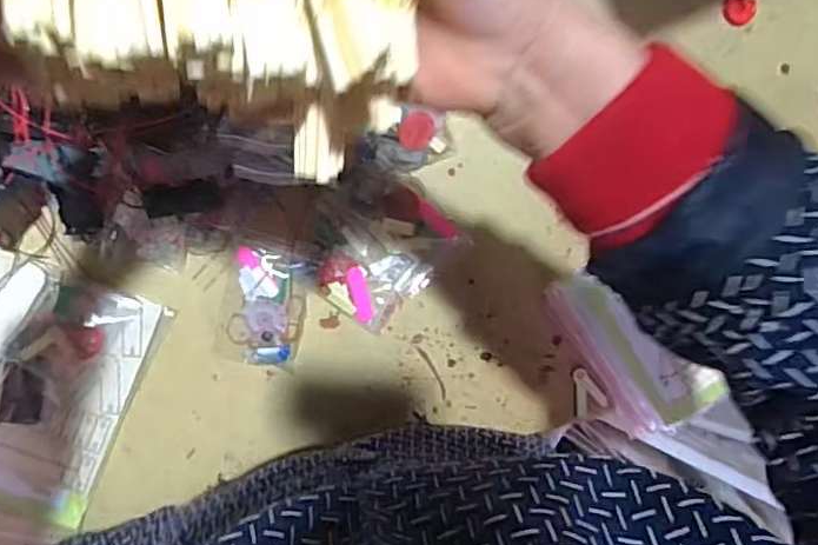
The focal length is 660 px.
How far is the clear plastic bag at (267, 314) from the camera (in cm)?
56.6
